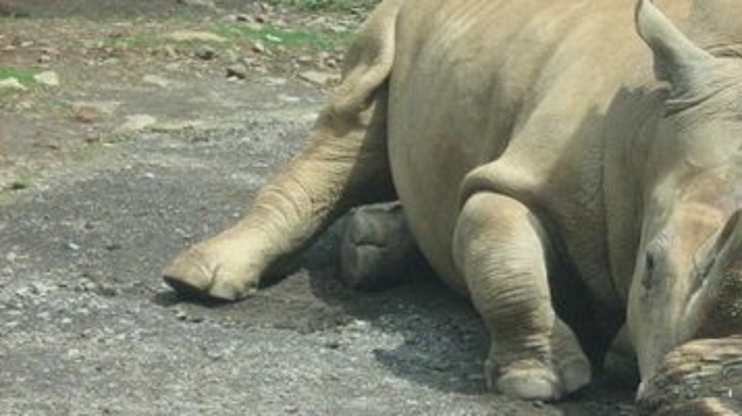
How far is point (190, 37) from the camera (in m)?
26.484
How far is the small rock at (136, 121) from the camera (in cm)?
2232.8
